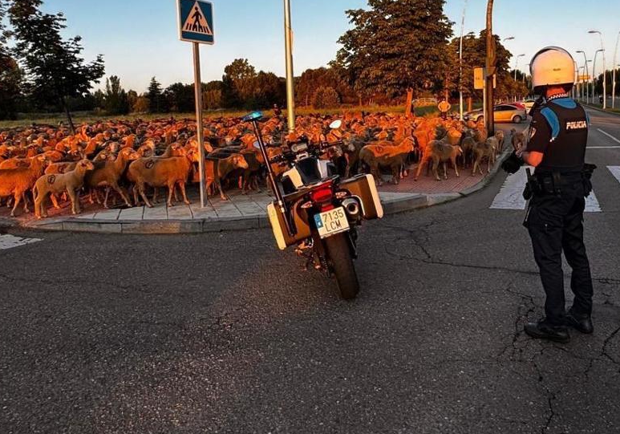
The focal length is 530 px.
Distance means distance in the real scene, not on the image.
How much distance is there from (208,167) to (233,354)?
21.2 ft

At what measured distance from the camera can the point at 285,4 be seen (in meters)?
11.7

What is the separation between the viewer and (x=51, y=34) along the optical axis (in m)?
18.7

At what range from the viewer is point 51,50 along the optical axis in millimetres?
18772

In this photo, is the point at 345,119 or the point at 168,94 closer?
the point at 345,119

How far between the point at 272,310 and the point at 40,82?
18363 millimetres

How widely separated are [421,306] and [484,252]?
179 cm

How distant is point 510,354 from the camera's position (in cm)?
350

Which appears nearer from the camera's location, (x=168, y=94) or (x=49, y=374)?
(x=49, y=374)

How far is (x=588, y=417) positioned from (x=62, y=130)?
21.6 meters

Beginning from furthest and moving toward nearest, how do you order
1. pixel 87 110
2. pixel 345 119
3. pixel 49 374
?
pixel 87 110, pixel 345 119, pixel 49 374

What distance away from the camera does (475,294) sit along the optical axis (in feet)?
14.9

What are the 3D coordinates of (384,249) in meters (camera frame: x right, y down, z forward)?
(0.86, 0.36, 6.17)

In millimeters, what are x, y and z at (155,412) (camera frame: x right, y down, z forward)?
(-839, 1052, 3003)

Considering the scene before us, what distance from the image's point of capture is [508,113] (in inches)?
1471

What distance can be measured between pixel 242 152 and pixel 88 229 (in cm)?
368

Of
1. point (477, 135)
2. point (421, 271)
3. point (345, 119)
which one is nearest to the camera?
point (421, 271)

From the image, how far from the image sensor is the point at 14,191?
8.73 metres

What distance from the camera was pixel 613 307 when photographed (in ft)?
13.6

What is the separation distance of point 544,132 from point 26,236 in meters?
6.83

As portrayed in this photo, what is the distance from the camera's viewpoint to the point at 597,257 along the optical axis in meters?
5.43

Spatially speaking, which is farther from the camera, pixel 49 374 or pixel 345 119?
pixel 345 119

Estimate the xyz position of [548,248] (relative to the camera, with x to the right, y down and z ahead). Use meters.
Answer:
(1.59, 0.20, 3.57)
